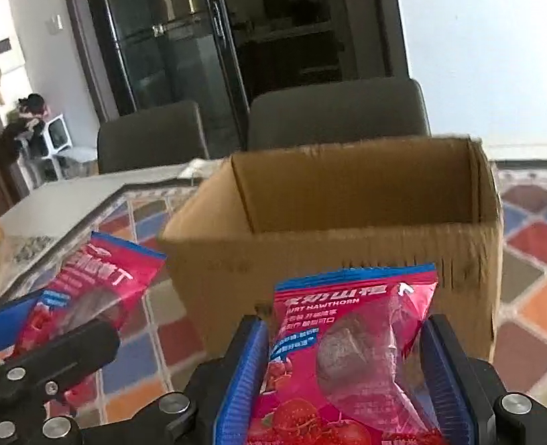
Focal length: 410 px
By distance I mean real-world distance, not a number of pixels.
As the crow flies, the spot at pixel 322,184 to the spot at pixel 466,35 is 1163 mm.
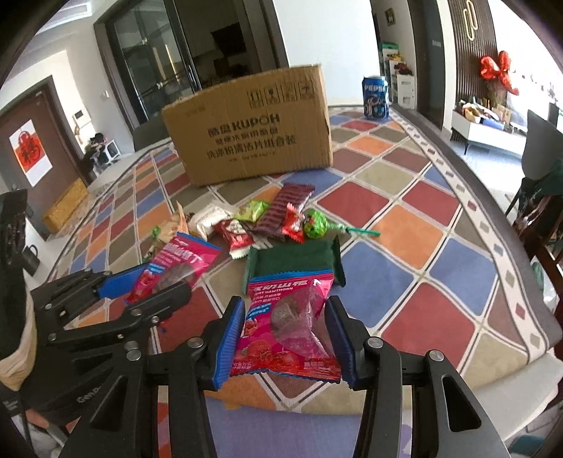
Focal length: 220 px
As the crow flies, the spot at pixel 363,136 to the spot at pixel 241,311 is 395 mm.
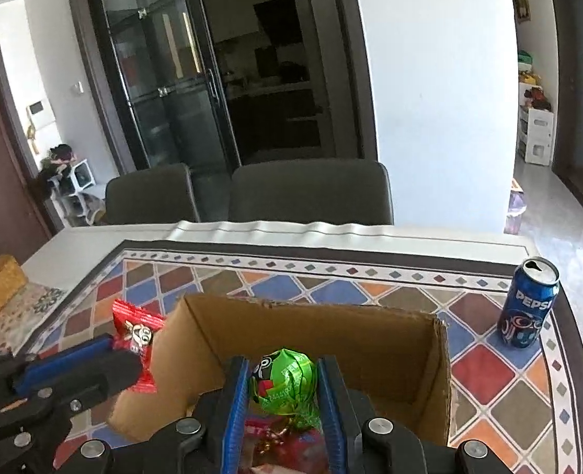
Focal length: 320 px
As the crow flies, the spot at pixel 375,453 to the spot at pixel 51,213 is 2520 mm.
